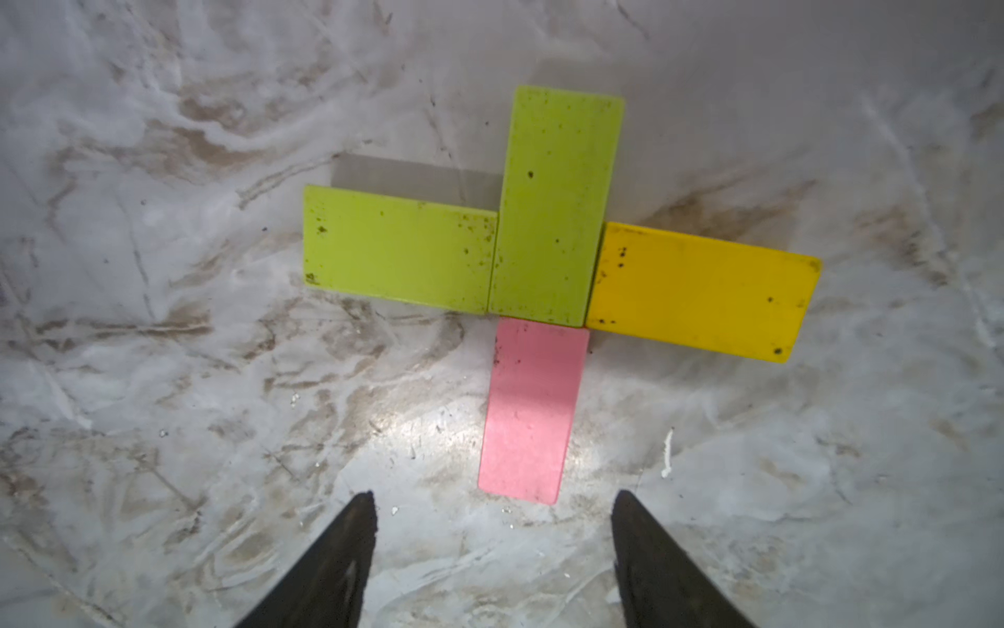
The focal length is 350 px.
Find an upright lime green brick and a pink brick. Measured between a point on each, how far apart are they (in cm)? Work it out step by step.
Upright lime green brick: pixel (558, 208), depth ≈ 10.0 cm
Pink brick: pixel (532, 409), depth ≈ 11.5 cm
Gap across the image ≈ 5.7 cm
Depth gap = 11.5 − 10.0 = 1.5 cm
Total distance = √(gap across the image² + depth gap²) = √(5.7² + 1.5²) = 5.9 cm
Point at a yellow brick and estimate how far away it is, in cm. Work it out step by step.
Location: (702, 291)
Opposite edges: (596, 273), (806, 312)
Size in pixels = √((806 − 596)² + (312 − 273)²) = 214 px
True size ≈ 6.1 cm
Depth = focal length × true size / size in pixels = 350 × 6.1 / 214 = 10.0 cm
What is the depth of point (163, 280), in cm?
13.4
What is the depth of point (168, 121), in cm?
12.0
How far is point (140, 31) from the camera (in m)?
0.115
